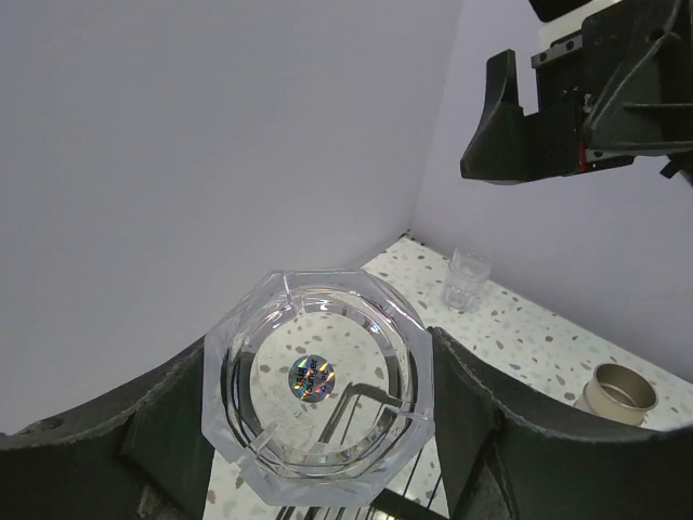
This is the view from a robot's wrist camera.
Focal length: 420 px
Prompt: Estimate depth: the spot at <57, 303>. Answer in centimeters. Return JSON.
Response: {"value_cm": 45.0}

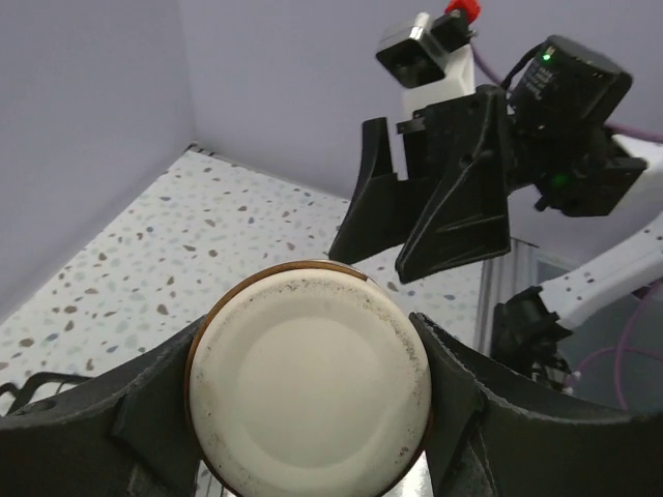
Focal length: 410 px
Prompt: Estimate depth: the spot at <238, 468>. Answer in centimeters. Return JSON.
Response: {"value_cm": 10.0}

